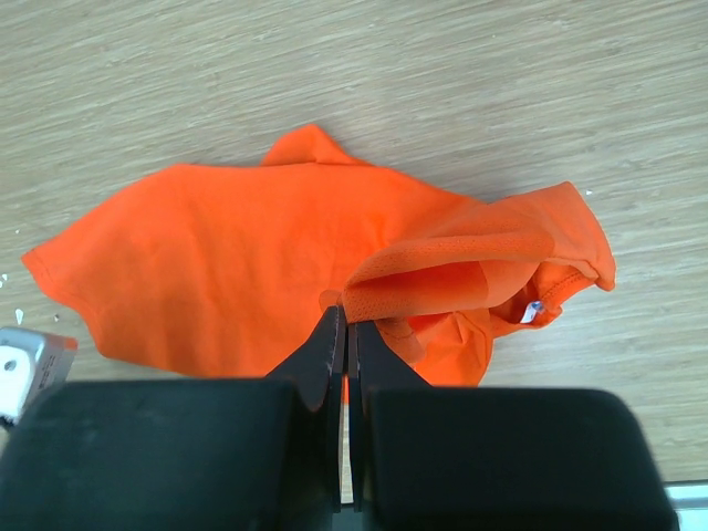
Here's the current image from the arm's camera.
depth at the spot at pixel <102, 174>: 0.432 m
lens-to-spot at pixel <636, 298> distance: 0.344 m
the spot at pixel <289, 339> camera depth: 0.389 m
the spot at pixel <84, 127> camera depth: 0.434 m
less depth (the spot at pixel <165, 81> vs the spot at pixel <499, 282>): The spot at pixel <499, 282>
